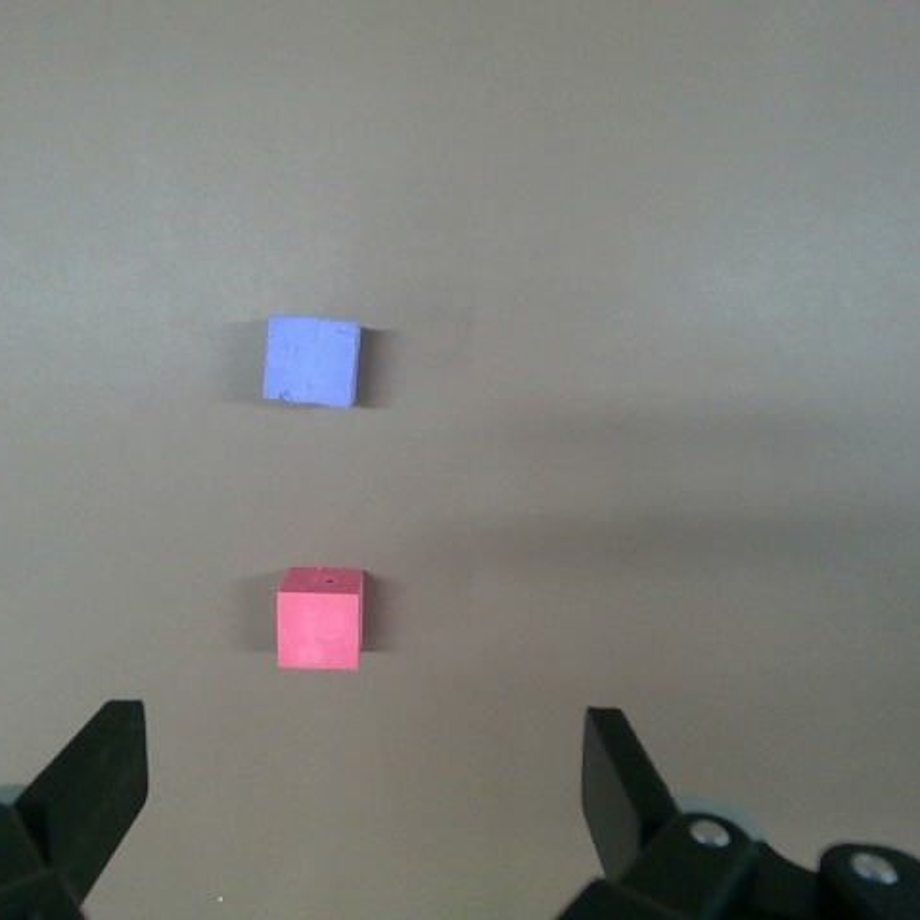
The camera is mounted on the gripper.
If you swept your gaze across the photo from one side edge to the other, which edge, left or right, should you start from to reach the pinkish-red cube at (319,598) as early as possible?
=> left
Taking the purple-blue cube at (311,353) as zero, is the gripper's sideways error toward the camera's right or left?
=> right
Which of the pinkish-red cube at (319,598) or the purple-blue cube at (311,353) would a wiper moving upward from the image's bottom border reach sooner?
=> the pinkish-red cube
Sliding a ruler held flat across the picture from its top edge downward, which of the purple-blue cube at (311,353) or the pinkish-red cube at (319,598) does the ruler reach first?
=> the purple-blue cube
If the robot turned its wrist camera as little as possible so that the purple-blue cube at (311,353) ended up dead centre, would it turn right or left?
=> left
